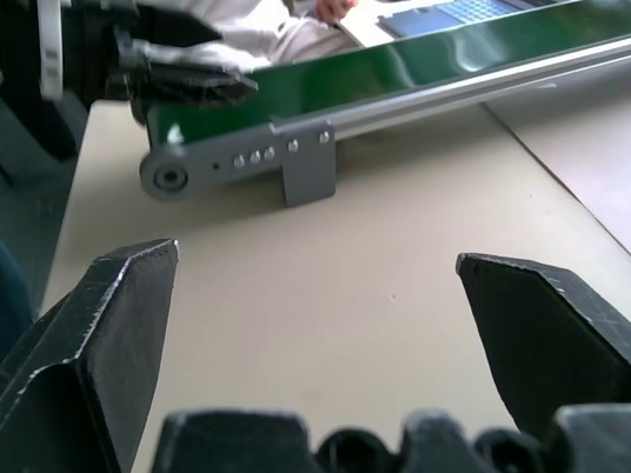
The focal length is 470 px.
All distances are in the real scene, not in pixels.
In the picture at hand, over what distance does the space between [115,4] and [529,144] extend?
0.33 m

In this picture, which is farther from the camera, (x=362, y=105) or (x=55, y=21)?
(x=362, y=105)

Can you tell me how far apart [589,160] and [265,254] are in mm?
274

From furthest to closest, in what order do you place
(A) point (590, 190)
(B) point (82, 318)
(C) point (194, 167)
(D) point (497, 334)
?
(A) point (590, 190) > (C) point (194, 167) > (D) point (497, 334) > (B) point (82, 318)

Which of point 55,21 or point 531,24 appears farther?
point 531,24

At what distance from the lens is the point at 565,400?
0.235 ft

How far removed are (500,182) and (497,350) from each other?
310 millimetres

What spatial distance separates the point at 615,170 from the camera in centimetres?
37.7

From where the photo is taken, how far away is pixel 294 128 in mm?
312

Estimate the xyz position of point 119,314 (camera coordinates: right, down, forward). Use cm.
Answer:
(-2.9, 1.2, 6.7)

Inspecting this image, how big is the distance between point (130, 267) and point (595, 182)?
0.39 metres

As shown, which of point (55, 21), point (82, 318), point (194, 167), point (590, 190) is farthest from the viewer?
point (590, 190)

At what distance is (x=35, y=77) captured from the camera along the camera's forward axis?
0.24m

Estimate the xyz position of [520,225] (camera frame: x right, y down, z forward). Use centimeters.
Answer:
(14.6, -0.8, 33.9)

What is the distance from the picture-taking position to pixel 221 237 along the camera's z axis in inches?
13.30

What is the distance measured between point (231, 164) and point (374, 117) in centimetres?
10.4

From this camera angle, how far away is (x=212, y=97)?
11.59 inches

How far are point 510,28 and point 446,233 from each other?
0.519 ft

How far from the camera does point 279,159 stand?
32.2 centimetres

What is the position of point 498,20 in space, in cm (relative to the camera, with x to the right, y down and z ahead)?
(13.7, -16.3, 35.5)

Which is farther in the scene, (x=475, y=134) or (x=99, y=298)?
(x=475, y=134)

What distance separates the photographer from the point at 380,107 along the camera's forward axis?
31.7cm

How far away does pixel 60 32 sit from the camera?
23.0cm
